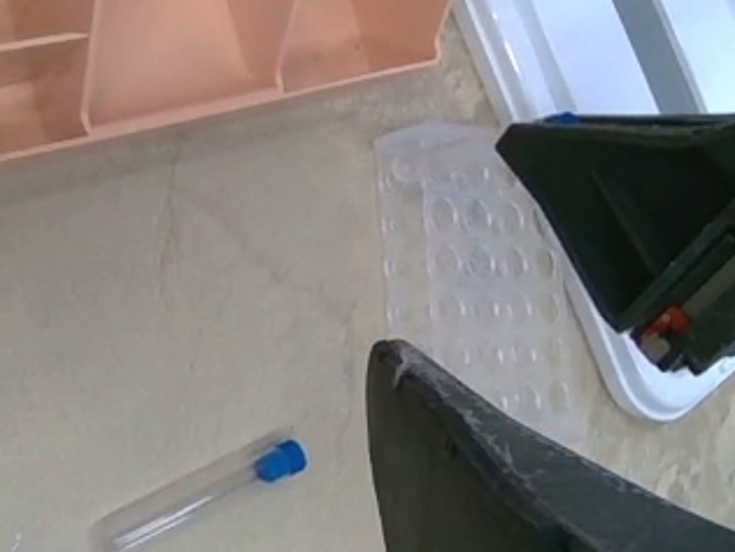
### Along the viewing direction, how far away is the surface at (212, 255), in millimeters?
383 millimeters.

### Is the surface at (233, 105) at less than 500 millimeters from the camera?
Yes.

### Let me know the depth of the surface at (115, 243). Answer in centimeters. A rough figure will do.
36 centimeters.

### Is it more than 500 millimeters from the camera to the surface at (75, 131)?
No.

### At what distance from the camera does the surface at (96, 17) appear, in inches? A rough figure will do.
11 inches.

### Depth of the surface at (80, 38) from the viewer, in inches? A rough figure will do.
11 inches.

